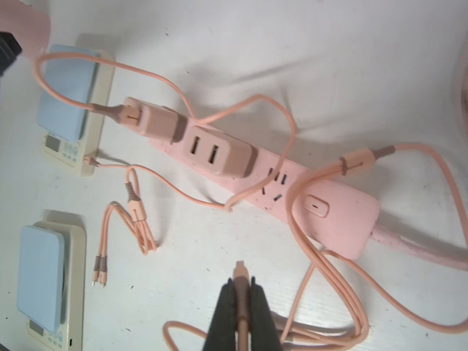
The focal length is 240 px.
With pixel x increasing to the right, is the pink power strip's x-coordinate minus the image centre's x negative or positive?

positive

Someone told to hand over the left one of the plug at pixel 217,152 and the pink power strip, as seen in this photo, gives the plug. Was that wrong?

no

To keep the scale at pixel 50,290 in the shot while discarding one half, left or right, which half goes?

right

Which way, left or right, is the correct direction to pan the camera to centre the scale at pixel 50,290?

left

